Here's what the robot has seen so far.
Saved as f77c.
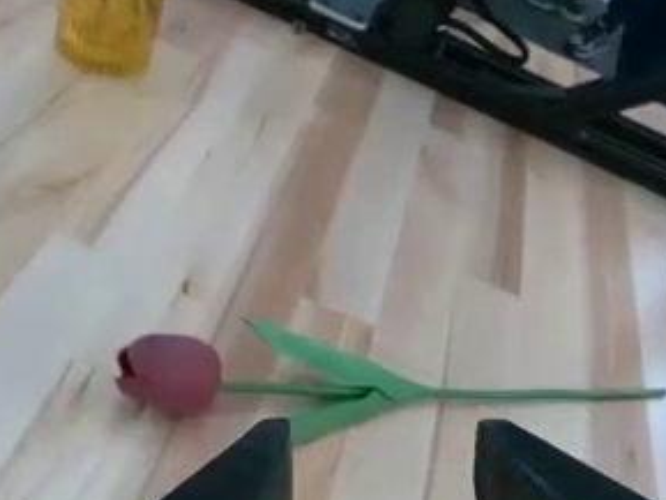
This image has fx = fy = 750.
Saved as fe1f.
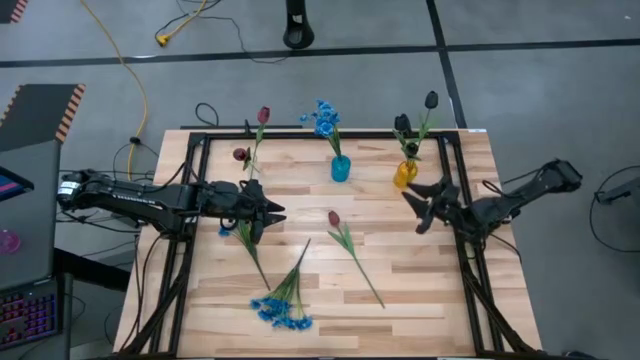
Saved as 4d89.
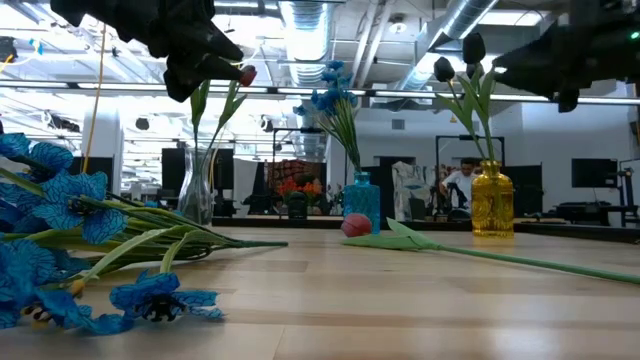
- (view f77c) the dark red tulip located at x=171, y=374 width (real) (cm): 4.4
